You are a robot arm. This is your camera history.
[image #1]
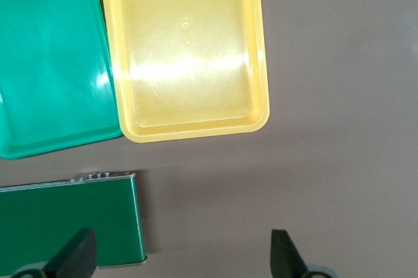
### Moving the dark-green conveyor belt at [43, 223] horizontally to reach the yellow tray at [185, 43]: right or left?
Right

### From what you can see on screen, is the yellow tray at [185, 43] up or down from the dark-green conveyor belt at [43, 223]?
Up

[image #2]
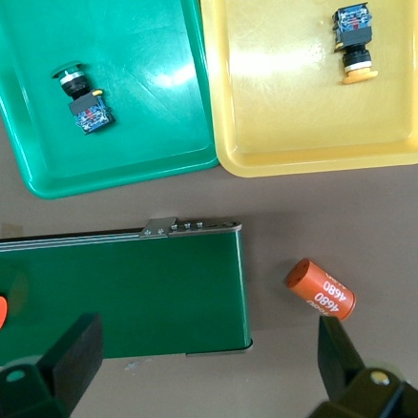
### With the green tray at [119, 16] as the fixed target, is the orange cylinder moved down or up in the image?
Up

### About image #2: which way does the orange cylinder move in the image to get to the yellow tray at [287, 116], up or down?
Up

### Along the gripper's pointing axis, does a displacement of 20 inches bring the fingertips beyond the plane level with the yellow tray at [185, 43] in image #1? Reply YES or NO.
YES

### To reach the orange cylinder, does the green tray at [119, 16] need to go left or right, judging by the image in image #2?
Right

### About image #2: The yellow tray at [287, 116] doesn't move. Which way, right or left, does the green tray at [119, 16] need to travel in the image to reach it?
Right

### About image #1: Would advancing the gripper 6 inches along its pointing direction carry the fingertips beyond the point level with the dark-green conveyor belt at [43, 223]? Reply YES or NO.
NO

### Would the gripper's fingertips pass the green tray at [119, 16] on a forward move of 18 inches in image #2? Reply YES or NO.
YES

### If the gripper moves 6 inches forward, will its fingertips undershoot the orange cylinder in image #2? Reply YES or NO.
YES

